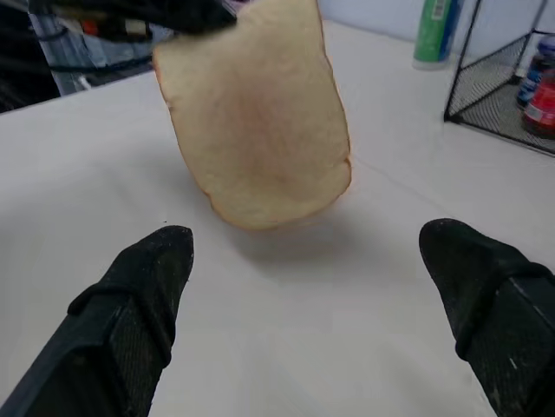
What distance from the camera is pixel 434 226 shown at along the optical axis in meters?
0.097

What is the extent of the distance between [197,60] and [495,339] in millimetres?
204

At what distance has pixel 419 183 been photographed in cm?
34.6

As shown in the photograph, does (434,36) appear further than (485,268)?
Yes

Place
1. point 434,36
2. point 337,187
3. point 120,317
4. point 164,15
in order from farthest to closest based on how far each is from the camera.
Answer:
point 434,36 > point 337,187 > point 164,15 > point 120,317

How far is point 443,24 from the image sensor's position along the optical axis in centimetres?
51.5

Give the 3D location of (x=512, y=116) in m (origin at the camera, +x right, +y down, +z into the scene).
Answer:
(0.303, -0.118, 0.428)

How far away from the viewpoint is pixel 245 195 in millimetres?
246

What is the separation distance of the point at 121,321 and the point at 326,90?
0.196 metres

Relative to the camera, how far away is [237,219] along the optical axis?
0.251 metres

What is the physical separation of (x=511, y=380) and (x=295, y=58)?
194mm

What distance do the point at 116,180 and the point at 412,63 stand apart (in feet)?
1.660

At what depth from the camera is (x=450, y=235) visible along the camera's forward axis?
0.291 feet

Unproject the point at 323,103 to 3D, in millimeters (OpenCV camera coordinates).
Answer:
(33, -69, 223)

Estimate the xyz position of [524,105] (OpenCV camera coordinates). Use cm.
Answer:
(32.0, -13.3, 43.0)

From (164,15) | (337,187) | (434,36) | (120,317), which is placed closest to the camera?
(120,317)

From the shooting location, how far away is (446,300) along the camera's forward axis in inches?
3.49

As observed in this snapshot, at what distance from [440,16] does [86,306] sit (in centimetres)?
61.4

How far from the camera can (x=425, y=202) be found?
32.3 cm

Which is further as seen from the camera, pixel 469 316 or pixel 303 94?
pixel 303 94

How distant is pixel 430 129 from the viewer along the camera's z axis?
42.1cm

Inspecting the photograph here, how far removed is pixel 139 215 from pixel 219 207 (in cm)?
12.3

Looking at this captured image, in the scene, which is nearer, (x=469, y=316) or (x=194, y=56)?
(x=469, y=316)
